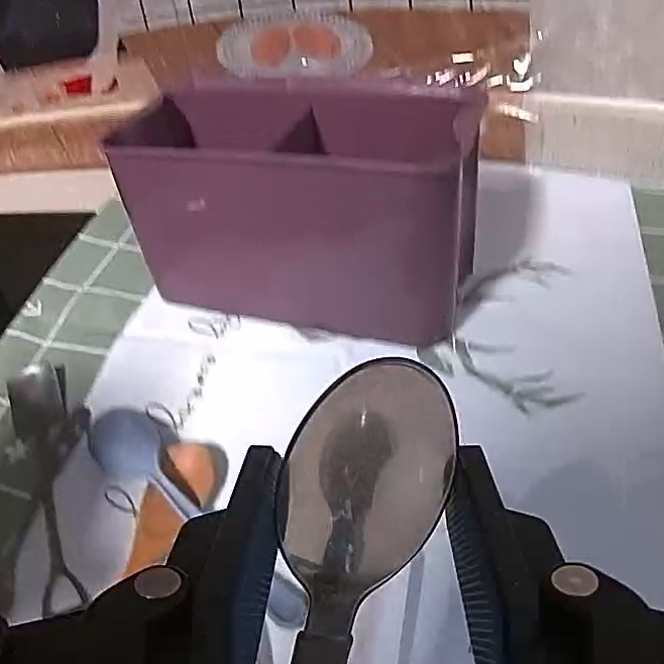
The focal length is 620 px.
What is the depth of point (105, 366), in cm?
32.4
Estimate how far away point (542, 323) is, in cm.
31.7
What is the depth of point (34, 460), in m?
0.28
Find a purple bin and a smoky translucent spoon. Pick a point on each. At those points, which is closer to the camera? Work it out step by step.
Purple bin: pixel (319, 205), depth ≈ 26.9 cm
Smoky translucent spoon: pixel (369, 464), depth ≈ 11.4 cm
Compare the depths: 11.4 < 26.9
Closer to the camera: smoky translucent spoon
